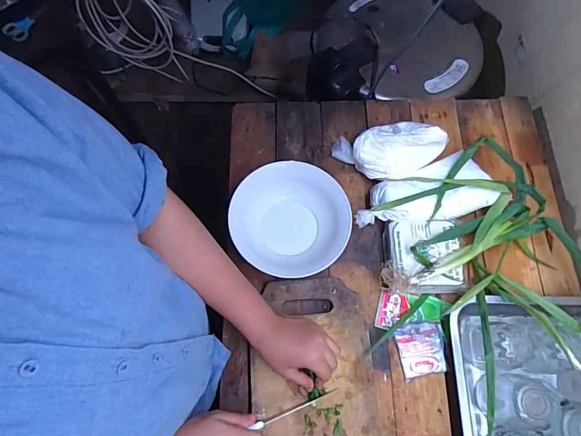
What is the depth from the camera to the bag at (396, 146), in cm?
64.8
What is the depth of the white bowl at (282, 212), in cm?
61.6
